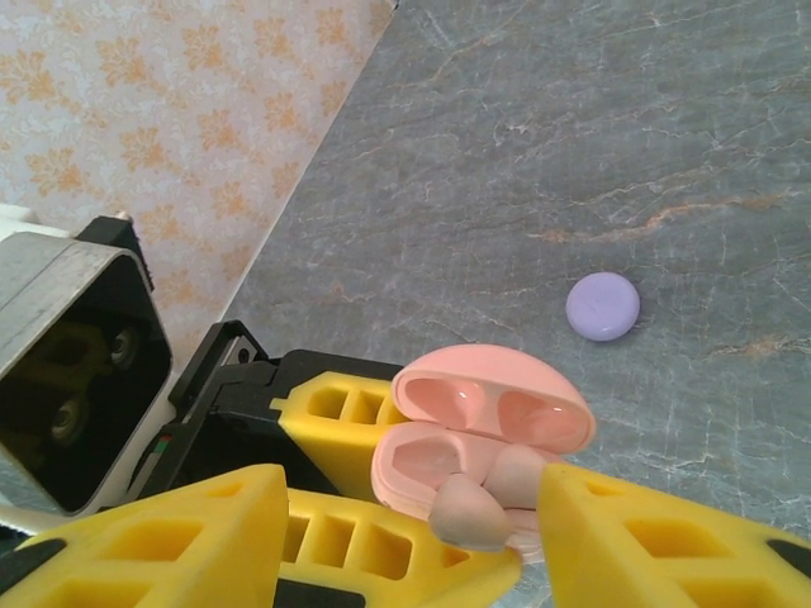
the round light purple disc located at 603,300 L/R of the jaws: right
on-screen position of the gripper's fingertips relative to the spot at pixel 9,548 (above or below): above
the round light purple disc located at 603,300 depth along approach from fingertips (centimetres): 23.7
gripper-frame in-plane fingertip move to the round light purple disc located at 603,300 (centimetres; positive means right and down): (13.3, 7.7)
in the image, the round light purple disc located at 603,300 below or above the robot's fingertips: above
